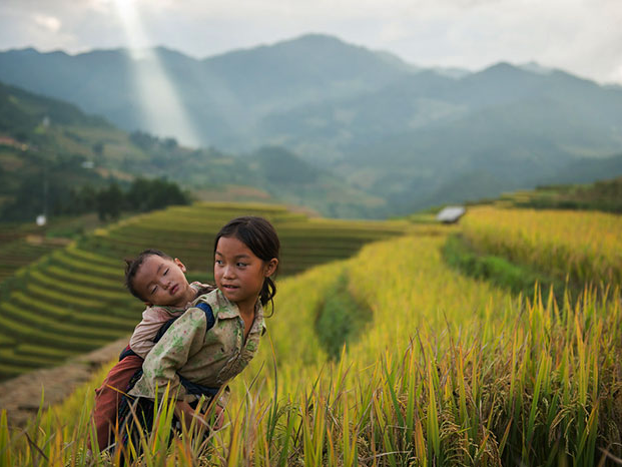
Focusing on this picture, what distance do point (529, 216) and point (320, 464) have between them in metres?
10.8

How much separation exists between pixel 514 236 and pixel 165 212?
40.1 meters

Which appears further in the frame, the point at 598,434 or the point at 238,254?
the point at 598,434

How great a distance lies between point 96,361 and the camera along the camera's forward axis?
18.5m

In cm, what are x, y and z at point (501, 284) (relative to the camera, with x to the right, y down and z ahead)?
(276, 74, 633)

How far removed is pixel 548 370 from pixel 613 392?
0.34 meters

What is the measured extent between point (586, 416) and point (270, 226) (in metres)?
1.52

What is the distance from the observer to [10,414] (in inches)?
555

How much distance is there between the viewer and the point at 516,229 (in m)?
8.05

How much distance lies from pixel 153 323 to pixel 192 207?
154 feet

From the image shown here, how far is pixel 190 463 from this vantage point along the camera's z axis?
112cm

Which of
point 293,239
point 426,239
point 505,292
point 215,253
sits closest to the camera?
point 215,253

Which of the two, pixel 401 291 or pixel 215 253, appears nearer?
pixel 215 253

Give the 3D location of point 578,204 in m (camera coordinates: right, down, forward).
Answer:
(14.38, -1.53, 23.32)

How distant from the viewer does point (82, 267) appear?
31636mm

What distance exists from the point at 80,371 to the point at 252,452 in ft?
60.0

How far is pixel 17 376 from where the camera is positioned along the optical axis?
66.8 ft

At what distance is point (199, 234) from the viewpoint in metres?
34.5

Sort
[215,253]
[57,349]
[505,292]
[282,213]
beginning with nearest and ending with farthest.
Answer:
[215,253] < [505,292] < [57,349] < [282,213]

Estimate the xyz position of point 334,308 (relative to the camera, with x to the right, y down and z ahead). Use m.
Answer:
(0.44, 1.42, 8.37)

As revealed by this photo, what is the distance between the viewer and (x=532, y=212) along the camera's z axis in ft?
39.9

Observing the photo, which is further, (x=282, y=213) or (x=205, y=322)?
(x=282, y=213)

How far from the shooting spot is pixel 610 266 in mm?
5341
